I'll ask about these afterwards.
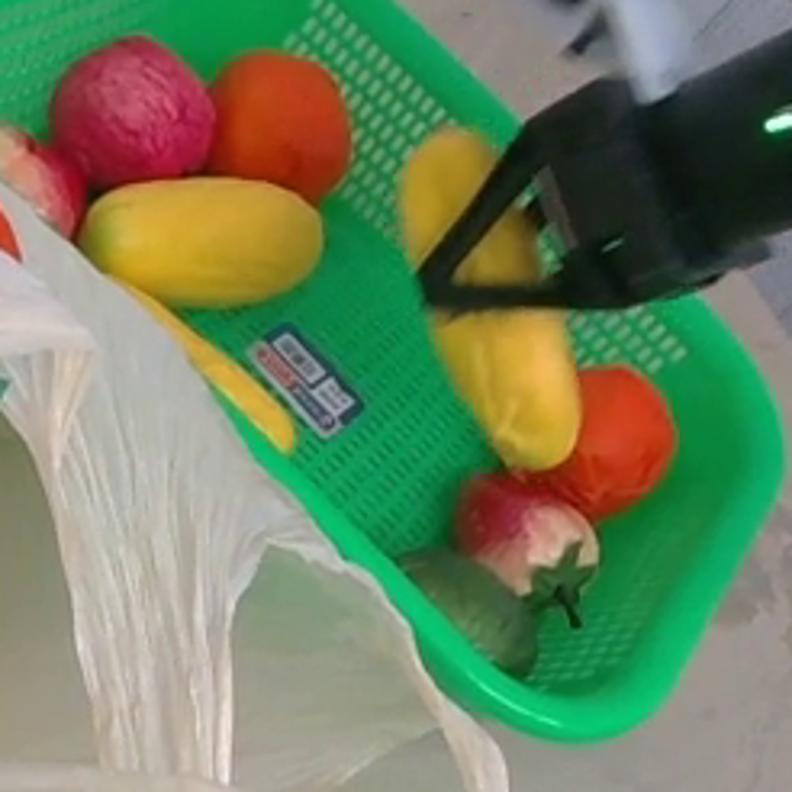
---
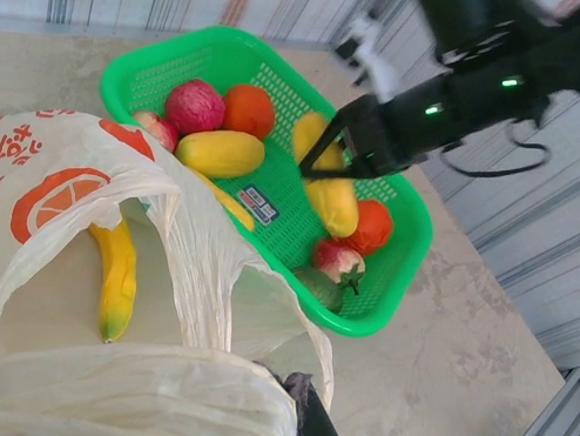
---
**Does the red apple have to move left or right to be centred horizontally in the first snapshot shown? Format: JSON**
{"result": "right"}

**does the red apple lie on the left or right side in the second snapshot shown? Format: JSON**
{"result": "left"}

